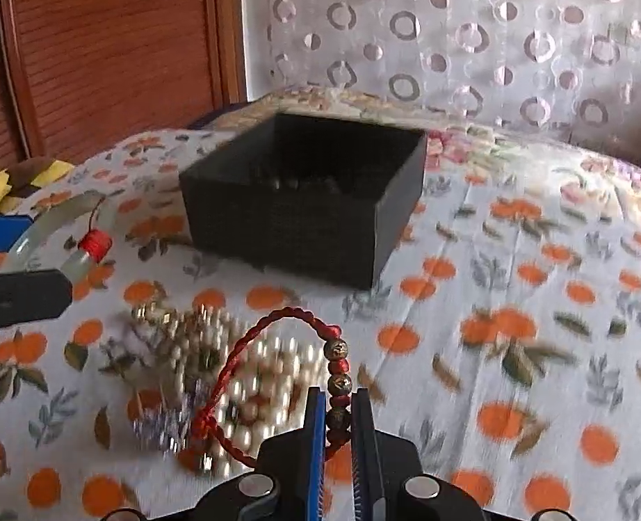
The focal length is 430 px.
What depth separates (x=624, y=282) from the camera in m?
0.24

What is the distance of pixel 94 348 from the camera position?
215mm

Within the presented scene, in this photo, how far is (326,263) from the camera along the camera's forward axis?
24.2cm

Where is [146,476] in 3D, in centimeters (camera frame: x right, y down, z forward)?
(-7.5, 9.0, 15.4)

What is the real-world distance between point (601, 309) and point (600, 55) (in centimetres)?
192.2

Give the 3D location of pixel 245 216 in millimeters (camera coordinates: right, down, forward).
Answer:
(-44, -26, 247)

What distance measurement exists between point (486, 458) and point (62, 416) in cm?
20.2

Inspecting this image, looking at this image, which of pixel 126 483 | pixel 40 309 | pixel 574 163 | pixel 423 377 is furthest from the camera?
pixel 574 163

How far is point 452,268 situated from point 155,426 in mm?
192

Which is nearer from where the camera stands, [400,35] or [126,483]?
[126,483]

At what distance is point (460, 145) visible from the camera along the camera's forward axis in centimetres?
112.8

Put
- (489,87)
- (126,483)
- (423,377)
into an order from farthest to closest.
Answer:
(489,87), (423,377), (126,483)

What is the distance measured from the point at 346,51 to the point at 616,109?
135.8cm

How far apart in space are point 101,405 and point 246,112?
119.9cm

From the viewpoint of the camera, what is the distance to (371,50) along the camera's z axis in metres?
1.96

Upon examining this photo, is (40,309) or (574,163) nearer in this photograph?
(40,309)

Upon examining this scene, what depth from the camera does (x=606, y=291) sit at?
23.7 cm

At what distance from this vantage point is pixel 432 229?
29.7 centimetres

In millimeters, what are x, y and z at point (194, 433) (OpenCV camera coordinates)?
(-53, 70, 161)

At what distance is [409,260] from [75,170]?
0.39 meters

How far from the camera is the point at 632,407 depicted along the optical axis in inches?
6.54

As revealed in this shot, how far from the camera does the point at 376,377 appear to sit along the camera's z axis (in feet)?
0.64

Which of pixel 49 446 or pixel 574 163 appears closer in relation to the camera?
pixel 49 446
